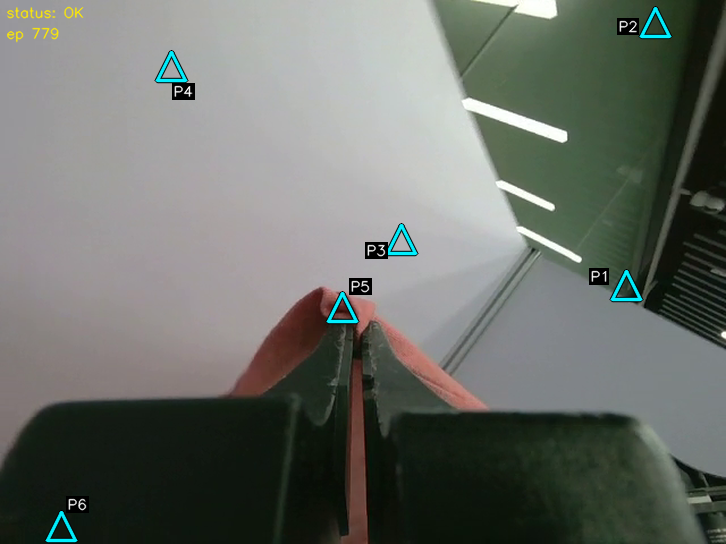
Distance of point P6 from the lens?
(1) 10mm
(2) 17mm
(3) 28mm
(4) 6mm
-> 3
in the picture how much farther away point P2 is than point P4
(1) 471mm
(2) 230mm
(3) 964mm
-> 3
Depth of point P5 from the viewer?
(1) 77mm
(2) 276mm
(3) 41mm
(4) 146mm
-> 4
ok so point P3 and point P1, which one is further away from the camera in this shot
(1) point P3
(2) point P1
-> 2
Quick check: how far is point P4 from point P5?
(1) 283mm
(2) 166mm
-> 1
